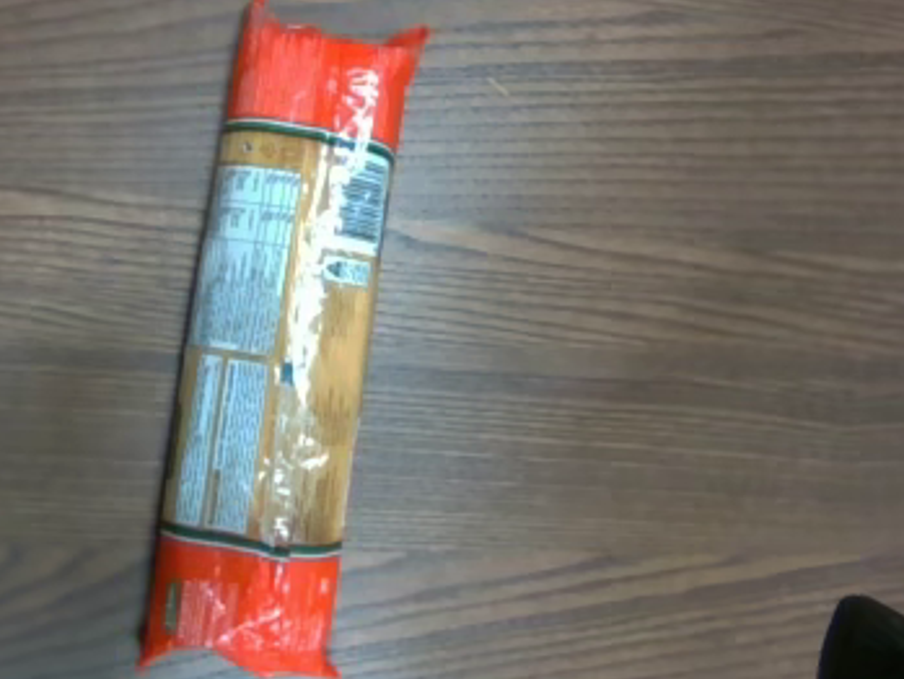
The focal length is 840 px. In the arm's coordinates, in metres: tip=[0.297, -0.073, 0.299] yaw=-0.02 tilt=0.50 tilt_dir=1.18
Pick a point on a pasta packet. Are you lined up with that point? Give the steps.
Pasta packet: pixel (244, 589)
Where the gripper would land: (235, 430)
Error right in the picture: about 0.004 m
Error up in the picture: about -0.068 m
Picture right, in the arm's axes = (cos(yaw), sin(yaw)) = (cos(-0.02), sin(-0.02)) = (1.000, -0.020)
Picture up, in the arm's axes = (-sin(yaw), cos(yaw)) = (0.020, 1.000)
Move = error right * picture right + error up * picture up = 0.004 * (1.000, -0.020) + (-0.068) * (0.020, 1.000) = (0.003, -0.068) m
Goal = tip + move = (0.297, -0.073) + (0.003, -0.068) = (0.300, -0.141) m
Distance to move = sqrt(0.003^2 + (-0.068)^2) = 0.068 m
Lined up (within 0.02 m)? 0.068 >= 0.02, so no
